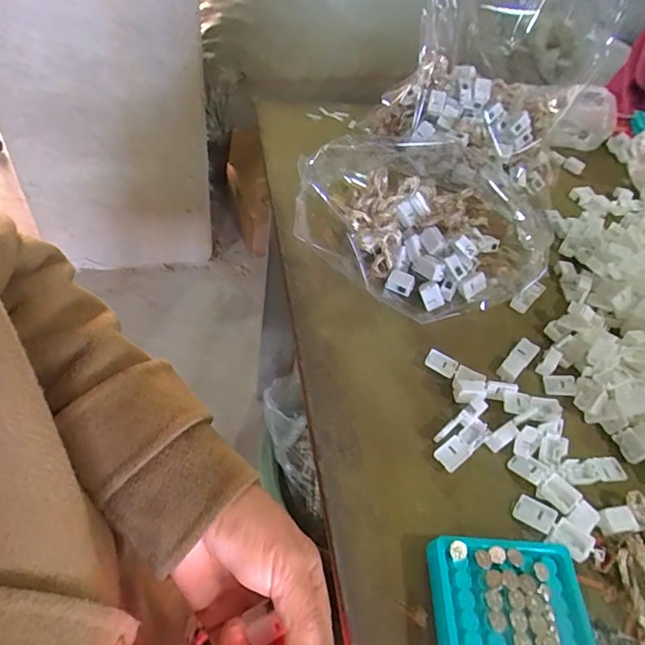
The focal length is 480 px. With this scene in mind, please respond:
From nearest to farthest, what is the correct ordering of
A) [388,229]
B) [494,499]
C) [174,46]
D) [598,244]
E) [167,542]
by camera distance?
1. [167,542]
2. [494,499]
3. [388,229]
4. [598,244]
5. [174,46]

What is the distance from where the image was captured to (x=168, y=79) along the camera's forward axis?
98.9 cm

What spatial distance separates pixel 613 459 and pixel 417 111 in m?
0.435

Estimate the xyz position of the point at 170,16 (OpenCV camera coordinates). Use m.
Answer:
(-0.279, -0.562, 0.883)

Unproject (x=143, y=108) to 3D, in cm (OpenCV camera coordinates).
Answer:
(-38.2, -45.8, 103.1)

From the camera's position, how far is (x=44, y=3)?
843mm

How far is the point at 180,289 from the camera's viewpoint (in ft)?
4.603

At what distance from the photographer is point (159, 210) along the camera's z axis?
1.235 m

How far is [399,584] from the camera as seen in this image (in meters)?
0.324

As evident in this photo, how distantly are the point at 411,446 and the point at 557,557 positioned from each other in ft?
0.404

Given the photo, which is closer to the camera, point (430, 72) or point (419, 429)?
point (419, 429)

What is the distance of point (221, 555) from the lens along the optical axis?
25.7cm

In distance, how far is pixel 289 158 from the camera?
0.595 metres

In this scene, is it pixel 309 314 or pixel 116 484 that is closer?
pixel 116 484

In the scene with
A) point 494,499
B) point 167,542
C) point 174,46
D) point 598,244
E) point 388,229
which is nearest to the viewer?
point 167,542

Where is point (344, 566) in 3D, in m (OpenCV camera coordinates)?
(0.015, 0.167, 0.330)

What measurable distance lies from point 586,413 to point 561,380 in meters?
0.035

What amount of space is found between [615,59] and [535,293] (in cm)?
130.9

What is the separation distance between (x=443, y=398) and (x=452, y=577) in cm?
15.0

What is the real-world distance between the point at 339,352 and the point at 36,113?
97.4 cm

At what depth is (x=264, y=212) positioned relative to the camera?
131.7cm

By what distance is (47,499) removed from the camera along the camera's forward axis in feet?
0.643

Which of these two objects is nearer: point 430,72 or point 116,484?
point 116,484
